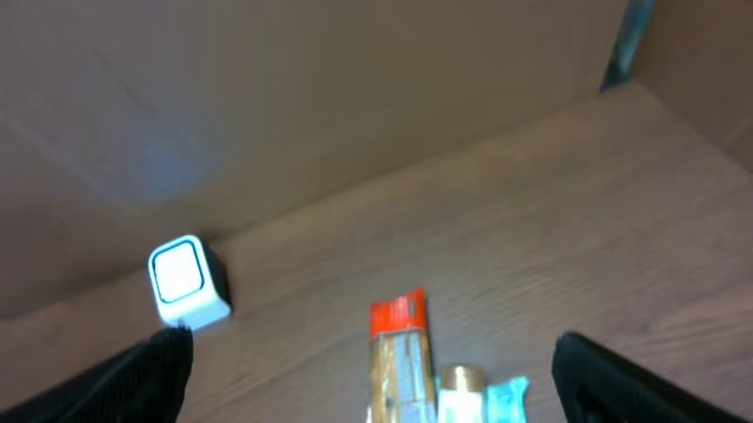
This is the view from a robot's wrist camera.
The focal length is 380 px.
the package located at (404, 398) left-right relation to gripper = right
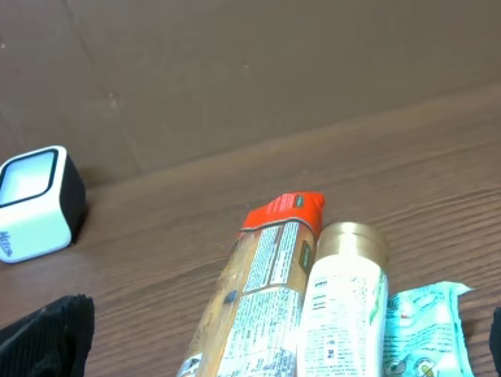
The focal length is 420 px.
the teal packet located at (430, 376) left-right relation to gripper = right
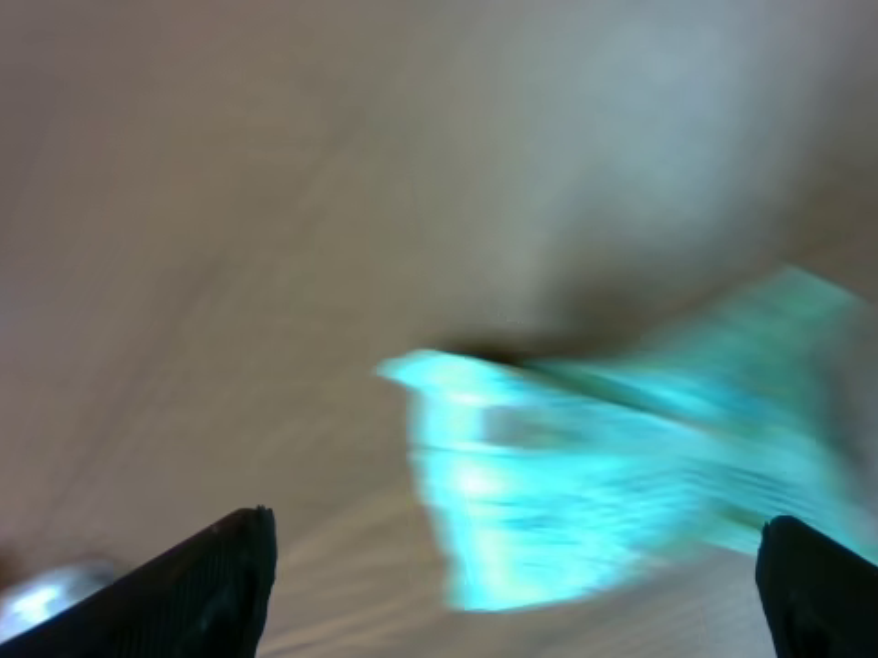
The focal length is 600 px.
the teal pack located at (602, 465) left-right relation to gripper = right
